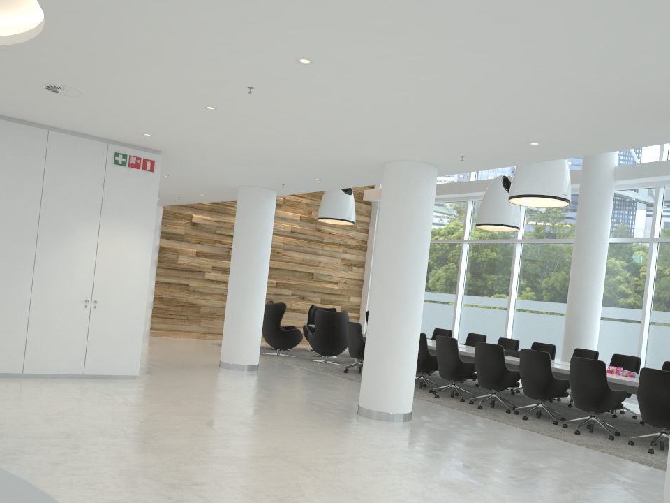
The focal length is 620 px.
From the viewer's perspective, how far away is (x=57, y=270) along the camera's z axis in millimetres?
7761

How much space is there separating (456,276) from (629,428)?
25.5 ft

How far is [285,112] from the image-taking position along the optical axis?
6.07 meters

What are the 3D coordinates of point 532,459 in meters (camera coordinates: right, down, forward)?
(1.97, 2.07, 6.01)

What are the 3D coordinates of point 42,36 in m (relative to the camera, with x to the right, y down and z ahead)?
(-2.19, -1.60, 4.81)

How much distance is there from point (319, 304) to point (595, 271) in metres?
7.66

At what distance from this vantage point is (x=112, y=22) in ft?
14.4

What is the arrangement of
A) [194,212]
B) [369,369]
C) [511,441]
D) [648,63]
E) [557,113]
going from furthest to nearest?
[194,212], [369,369], [511,441], [557,113], [648,63]

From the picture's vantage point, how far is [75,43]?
4.88m

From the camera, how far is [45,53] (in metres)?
5.17

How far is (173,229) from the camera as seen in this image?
14938 mm

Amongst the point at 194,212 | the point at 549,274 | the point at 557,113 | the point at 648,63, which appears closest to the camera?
the point at 648,63

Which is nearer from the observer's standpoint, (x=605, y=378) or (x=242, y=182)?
(x=605, y=378)

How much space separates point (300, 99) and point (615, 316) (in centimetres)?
951

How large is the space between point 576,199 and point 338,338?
606 cm

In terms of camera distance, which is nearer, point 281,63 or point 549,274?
point 281,63

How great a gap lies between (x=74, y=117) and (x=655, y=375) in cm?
725

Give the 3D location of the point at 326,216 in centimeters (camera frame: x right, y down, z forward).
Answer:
(-19, -77, 1379)

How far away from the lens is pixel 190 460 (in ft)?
15.6

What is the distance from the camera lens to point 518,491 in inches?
190

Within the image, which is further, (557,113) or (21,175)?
(21,175)

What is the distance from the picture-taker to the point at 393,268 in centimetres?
734

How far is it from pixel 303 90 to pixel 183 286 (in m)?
10.6
